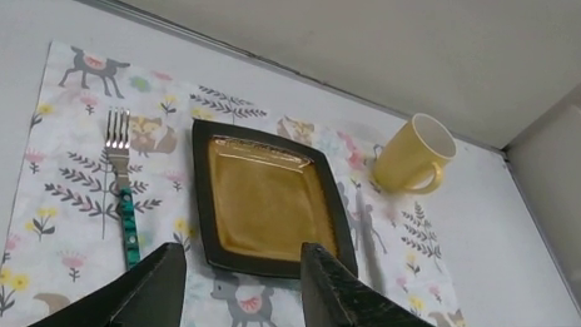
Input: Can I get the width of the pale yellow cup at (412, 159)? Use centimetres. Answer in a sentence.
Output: In reality, the pale yellow cup at (412, 159) is 8.7 cm wide.
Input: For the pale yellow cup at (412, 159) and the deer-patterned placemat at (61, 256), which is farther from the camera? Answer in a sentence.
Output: For the pale yellow cup at (412, 159) versus the deer-patterned placemat at (61, 256), the deeper object is the pale yellow cup.
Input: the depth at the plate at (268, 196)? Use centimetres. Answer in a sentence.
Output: The camera sees the plate at (268, 196) at a depth of 58.7 cm.
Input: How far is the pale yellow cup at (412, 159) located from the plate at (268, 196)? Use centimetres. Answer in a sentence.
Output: The straight-line distance between the pale yellow cup at (412, 159) and the plate at (268, 196) is 21.7 cm.
